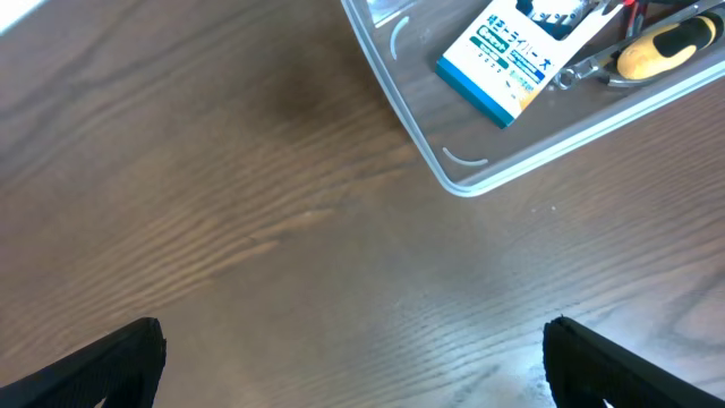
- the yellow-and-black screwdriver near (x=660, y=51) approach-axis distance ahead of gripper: 205 mm
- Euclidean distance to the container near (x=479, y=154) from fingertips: 250 mm
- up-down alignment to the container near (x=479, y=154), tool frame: Down: 27 mm
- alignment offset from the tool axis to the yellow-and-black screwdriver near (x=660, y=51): Right: 207 mm; up: 56 mm
